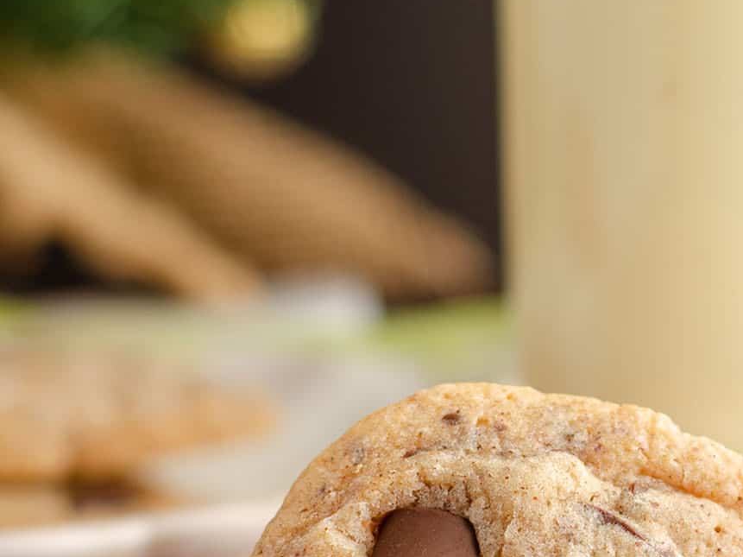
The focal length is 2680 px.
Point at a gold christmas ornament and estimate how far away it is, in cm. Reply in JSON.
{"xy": [263, 31], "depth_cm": 57.8}
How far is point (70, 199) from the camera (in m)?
0.549
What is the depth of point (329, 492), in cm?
31.0
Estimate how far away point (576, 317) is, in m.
0.417
